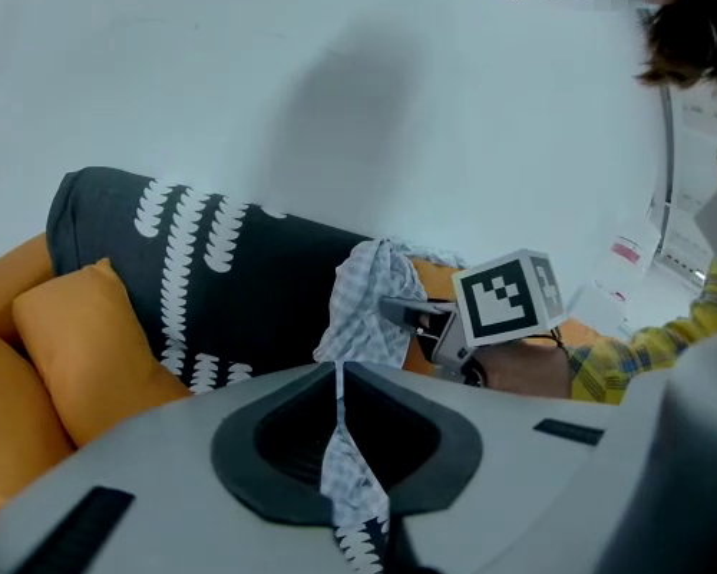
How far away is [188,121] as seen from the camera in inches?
8.66

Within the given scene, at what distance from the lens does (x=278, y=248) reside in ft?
1.074

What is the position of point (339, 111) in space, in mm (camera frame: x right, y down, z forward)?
(-26, -283, 282)

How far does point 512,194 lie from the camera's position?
46.7 centimetres

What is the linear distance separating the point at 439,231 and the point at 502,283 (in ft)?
1.075

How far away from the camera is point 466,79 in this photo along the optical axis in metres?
0.291

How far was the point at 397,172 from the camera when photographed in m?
0.367

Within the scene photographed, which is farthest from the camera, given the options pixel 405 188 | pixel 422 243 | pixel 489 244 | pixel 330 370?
pixel 489 244

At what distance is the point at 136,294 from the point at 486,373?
492 millimetres

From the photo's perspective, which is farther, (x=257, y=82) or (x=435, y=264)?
(x=435, y=264)

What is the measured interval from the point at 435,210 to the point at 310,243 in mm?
272

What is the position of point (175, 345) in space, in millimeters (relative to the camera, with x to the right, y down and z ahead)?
(-331, 119, 321)

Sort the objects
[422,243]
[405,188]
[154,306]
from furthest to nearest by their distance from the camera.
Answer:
[422,243], [405,188], [154,306]

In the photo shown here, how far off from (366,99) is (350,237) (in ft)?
0.798

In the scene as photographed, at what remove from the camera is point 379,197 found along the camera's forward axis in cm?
38.4

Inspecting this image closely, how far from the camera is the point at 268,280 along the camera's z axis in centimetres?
33.1

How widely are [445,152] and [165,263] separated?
21.19 inches

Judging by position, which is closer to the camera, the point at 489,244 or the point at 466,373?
the point at 466,373

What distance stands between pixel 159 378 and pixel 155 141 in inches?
14.36

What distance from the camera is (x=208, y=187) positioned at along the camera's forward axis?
0.287 meters

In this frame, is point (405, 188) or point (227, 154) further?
point (405, 188)

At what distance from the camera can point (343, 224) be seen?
39.3 centimetres

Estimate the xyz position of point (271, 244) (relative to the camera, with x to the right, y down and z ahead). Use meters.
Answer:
(-0.137, -0.065, 0.322)
